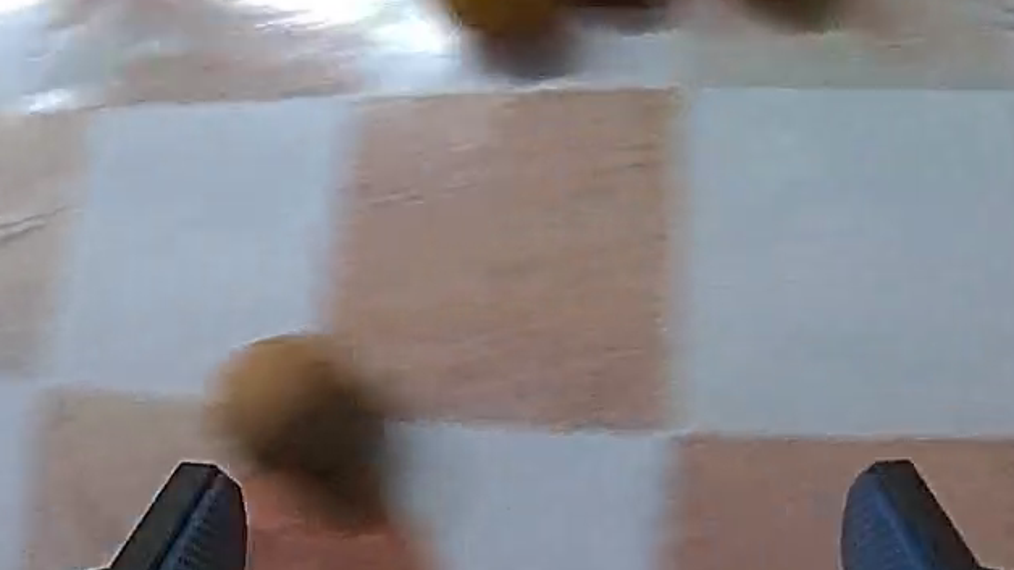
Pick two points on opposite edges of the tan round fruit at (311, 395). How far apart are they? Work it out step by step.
Actual size ≈ 2.3 cm
Edge pixels: (282, 472), (330, 346)
Size in pixels = √((330 - 282)² + (472 - 346)²) = 135 px
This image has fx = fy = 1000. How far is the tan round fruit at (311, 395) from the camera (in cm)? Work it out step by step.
Depth = focal length × actual size / size in pixels = 1000 × 2.3 / 135 = 17.0 cm
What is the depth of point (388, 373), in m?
0.177
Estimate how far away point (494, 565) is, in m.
0.163
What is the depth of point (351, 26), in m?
0.202
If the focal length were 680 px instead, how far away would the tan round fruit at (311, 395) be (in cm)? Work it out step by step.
Depth = focal length × actual size / size in pixels = 680 × 2.3 / 135 = 11.6 cm
